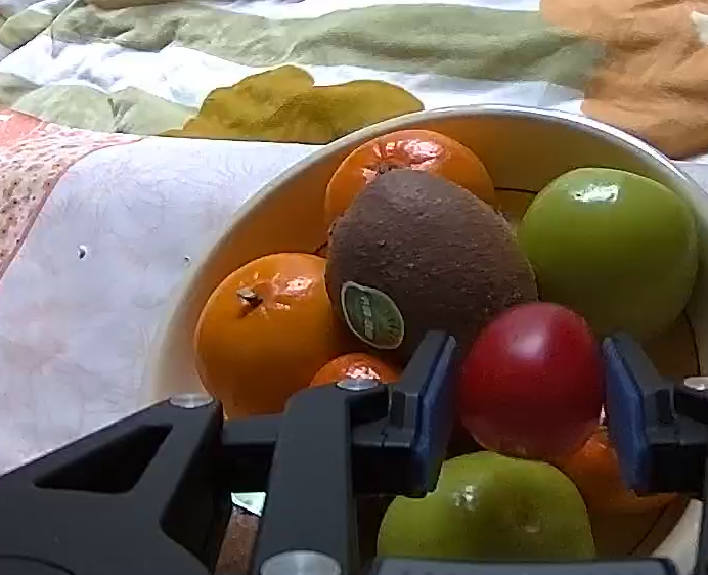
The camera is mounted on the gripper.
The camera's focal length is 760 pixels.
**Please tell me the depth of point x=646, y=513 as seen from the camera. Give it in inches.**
7.4

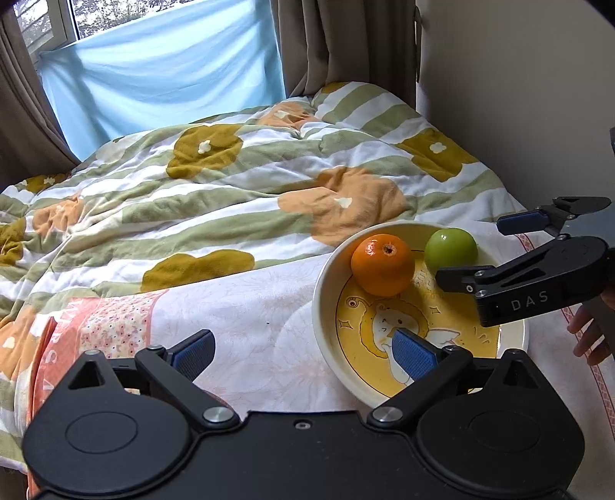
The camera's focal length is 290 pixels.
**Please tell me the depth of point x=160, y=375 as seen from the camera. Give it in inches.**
3.0

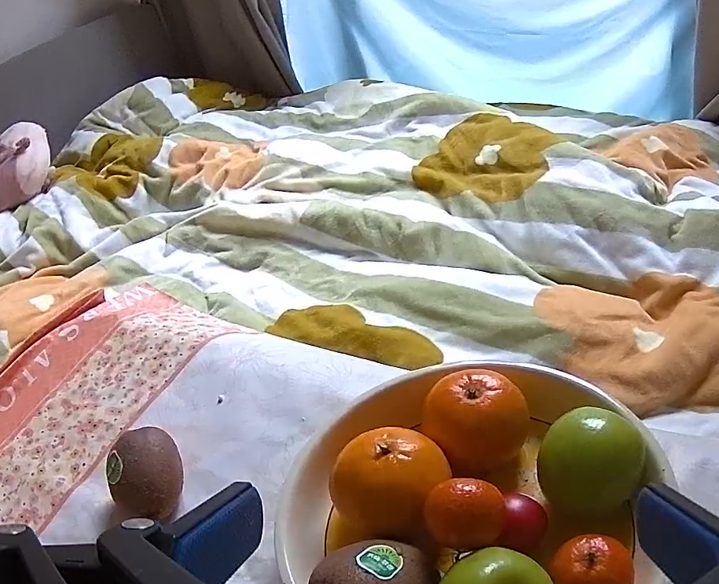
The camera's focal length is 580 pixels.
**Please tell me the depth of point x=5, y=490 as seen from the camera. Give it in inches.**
14.7

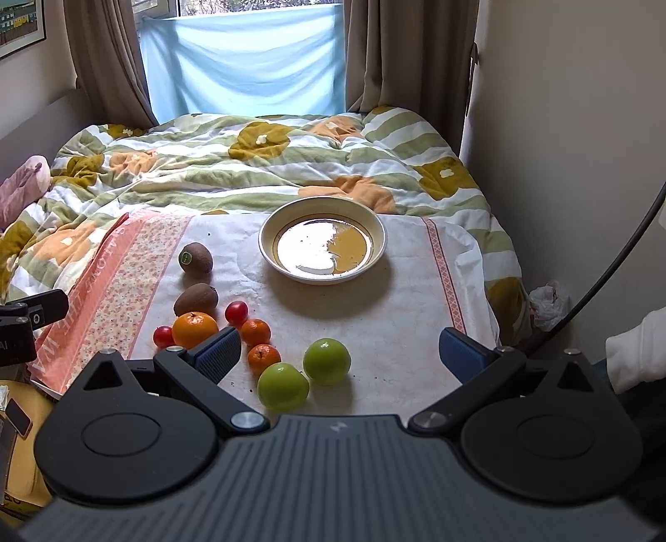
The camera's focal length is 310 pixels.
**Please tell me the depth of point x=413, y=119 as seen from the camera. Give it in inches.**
45.7

